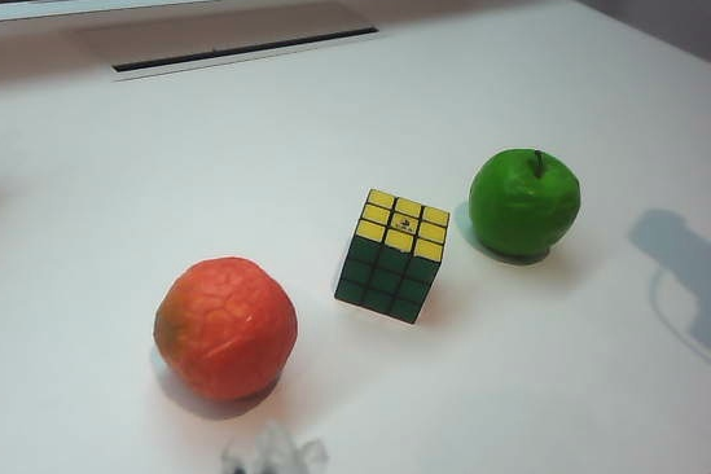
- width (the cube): 5.6 centimetres.
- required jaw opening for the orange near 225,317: 7.3 centimetres.
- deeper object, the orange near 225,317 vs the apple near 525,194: The apple.
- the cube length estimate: 7.9 centimetres.
